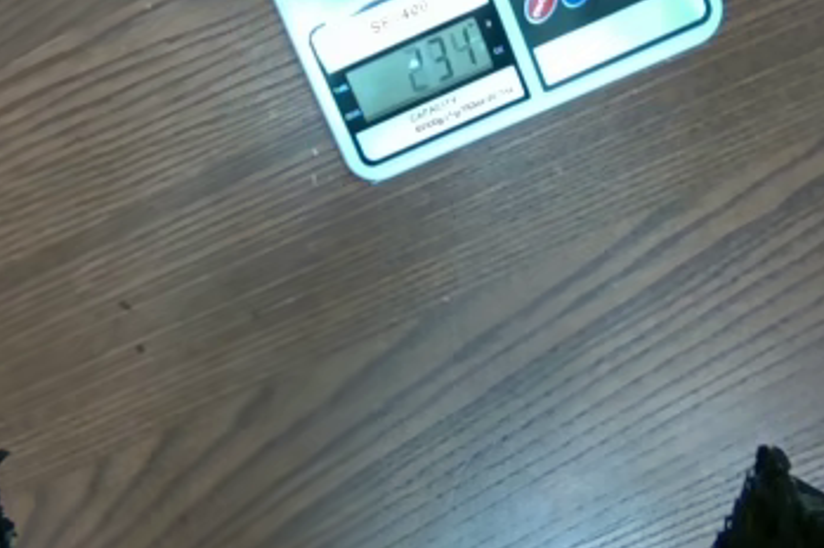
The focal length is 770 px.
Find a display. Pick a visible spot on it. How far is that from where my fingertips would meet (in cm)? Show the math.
Where the fingertips would meet: pixel (372, 507), depth: about 9.5 cm
Display: pixel (437, 60), depth: about 28.8 cm
Forward = object depth - fingertip depth = 28.8 - 9.5 = 19.3 cm
Right of the fingertips: about 2.2 cm
Down from the fingertips: about -10.0 cm
Straight-line distance = sqrt(forward^2 + right^2 + down^2) = sqrt(19.3^2 + 2.2^2 + (-10.0)^2) = 21.8 cm
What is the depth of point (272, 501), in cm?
33.0
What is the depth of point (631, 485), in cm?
32.4
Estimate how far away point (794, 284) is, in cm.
31.1
